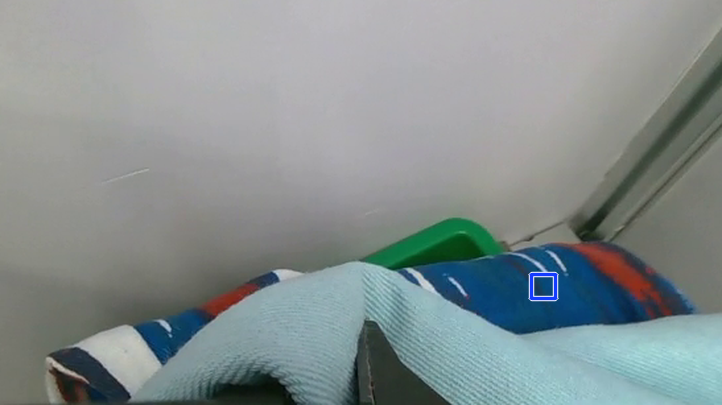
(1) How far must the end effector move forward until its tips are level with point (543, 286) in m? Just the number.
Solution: 0.050
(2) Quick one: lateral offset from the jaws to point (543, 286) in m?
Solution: right by 0.083
